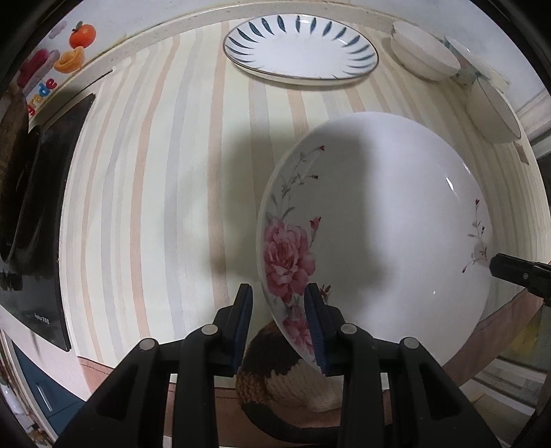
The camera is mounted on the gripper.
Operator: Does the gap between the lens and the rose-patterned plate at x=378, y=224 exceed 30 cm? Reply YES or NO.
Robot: NO
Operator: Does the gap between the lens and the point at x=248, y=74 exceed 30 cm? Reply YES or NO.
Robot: NO
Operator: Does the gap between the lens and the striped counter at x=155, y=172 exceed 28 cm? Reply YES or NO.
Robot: NO
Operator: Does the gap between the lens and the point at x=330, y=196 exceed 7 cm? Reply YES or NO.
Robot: YES
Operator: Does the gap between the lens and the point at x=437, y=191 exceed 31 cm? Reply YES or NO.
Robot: NO
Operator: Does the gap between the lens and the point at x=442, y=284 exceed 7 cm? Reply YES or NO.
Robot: YES
